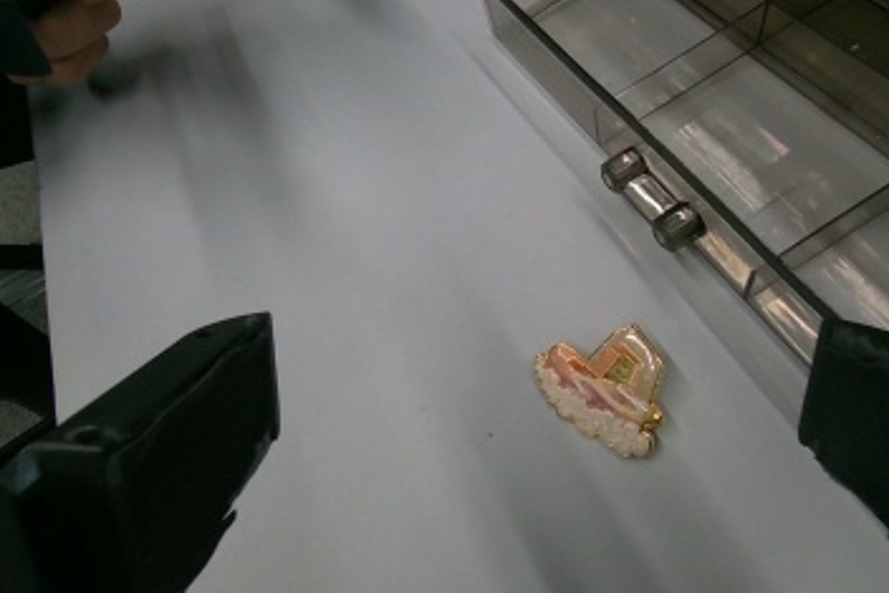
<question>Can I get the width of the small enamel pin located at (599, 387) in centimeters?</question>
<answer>2.8</answer>
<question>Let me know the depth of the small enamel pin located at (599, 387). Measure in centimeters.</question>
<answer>14.6</answer>
